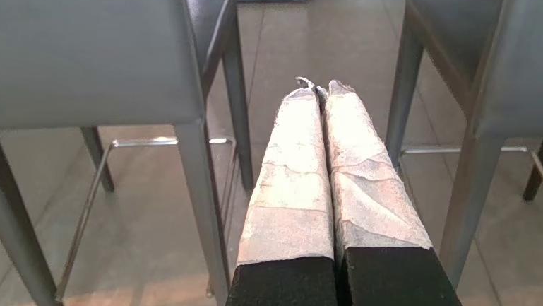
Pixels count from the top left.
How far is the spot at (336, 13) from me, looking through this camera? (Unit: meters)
2.224 meters
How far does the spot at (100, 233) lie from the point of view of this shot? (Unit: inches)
46.8 inches
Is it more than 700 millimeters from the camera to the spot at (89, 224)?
Yes
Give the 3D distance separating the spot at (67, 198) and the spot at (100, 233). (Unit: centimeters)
18.4 centimeters
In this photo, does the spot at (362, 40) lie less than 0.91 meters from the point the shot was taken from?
No
